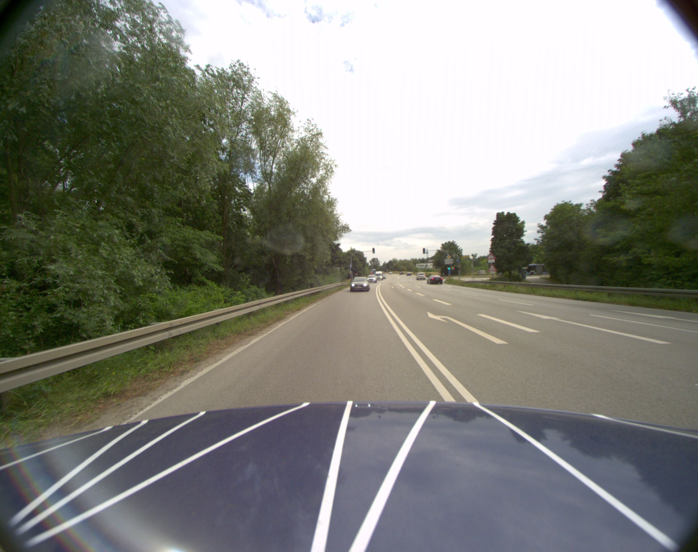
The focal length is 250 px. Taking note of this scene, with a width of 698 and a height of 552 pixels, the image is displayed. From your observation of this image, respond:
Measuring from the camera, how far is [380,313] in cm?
1075

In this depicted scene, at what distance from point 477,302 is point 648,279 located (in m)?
16.1

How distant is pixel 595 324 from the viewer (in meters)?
7.77

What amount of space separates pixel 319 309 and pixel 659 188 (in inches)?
600

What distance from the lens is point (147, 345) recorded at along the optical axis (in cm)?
413

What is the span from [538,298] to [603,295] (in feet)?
9.81

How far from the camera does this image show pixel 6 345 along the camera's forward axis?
4.09 meters

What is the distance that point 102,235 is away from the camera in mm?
6202

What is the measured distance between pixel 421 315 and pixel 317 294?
10.8 meters

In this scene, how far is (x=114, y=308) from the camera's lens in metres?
6.03

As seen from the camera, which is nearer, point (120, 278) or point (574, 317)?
point (120, 278)

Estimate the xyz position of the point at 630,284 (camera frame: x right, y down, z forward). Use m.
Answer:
(23.69, 0.50, 20.73)

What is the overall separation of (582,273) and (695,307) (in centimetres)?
2311

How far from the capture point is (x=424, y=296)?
18707mm

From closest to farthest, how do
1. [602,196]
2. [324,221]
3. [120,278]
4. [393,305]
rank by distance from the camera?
[120,278]
[393,305]
[324,221]
[602,196]

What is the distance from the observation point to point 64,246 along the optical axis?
5.16 m

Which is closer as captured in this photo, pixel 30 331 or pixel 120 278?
pixel 30 331

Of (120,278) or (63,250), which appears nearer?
(63,250)

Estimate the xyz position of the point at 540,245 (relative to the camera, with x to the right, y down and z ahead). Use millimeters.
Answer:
(27383, -4822, 35303)

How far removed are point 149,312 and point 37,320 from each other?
2948 millimetres

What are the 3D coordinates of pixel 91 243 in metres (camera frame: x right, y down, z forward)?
(-6.58, -0.89, 6.23)

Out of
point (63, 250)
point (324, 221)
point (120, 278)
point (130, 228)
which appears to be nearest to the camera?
point (63, 250)

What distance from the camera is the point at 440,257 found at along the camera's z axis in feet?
242
